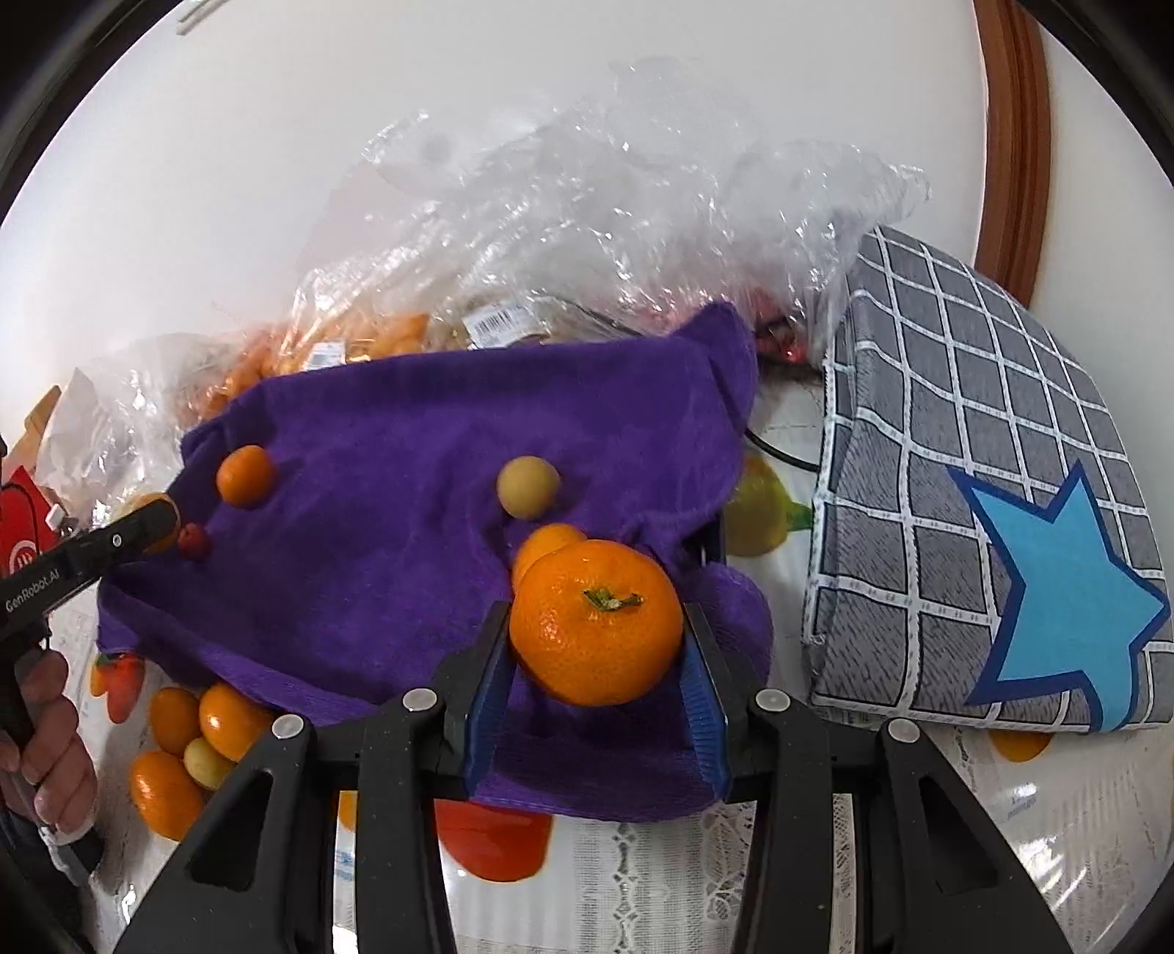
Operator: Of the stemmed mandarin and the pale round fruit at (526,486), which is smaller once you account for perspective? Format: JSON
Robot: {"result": "pale round fruit"}
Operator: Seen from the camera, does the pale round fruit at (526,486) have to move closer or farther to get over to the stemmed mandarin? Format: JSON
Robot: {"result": "closer"}
